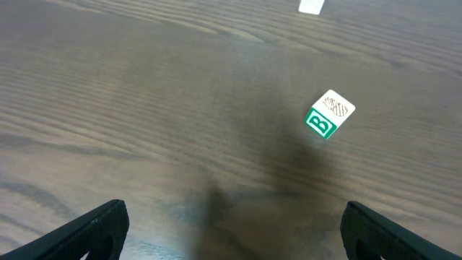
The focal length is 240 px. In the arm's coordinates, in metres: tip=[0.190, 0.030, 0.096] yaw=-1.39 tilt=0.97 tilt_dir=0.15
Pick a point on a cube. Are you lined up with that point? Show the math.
Cube: pixel (330, 110)
Going straight down, the gripper lands at: (225, 237)
Error right in the picture ≈ 0.094 m
Error up in the picture ≈ 0.105 m
Picture right, in the arm's axes = (cos(yaw), sin(yaw)) = (cos(-1.39), sin(-1.39)) = (0.180, -0.984)
Picture up, in the arm's axes = (-sin(yaw), cos(yaw)) = (0.984, 0.180)
Move = error right × picture right + error up × picture up = 0.094 × (0.180, -0.984) + 0.105 × (0.984, 0.180) = (0.120, -0.074) m
Goal = tip + move = (0.190, 0.030) + (0.120, -0.074) = (0.310, -0.044) m
Length of the move = √(0.120² + (-0.074)²) = 0.141 m
Lined up (within 0.02 m)? 0.141 ≥ 0.02, so no
